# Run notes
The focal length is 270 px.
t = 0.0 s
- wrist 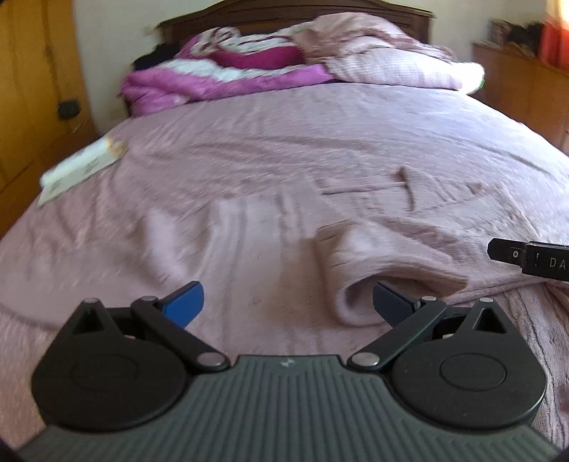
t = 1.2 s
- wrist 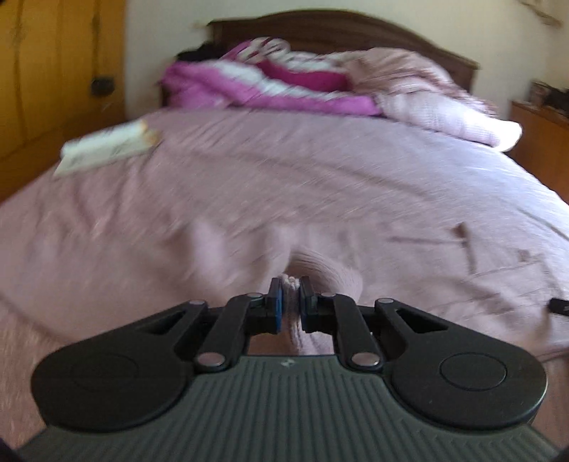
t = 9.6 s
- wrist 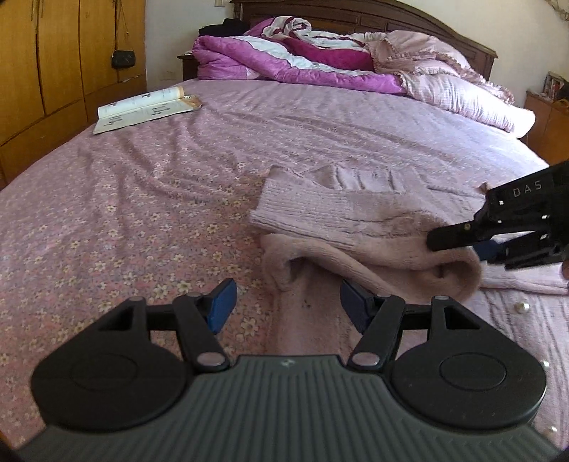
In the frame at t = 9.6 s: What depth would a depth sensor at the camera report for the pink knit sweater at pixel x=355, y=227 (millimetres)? 218 millimetres.
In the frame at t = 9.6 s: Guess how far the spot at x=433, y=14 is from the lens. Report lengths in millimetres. 1356 millimetres.
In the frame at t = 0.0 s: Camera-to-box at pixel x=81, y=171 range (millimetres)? 541 millimetres.
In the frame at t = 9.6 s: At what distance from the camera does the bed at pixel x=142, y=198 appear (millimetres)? 270 millimetres.
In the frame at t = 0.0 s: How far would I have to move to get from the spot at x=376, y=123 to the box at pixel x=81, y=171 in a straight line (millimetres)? 770 millimetres.
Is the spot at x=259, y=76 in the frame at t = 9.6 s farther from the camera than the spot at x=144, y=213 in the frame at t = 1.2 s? Yes.
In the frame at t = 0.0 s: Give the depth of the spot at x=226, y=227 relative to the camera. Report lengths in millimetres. 296 millimetres.
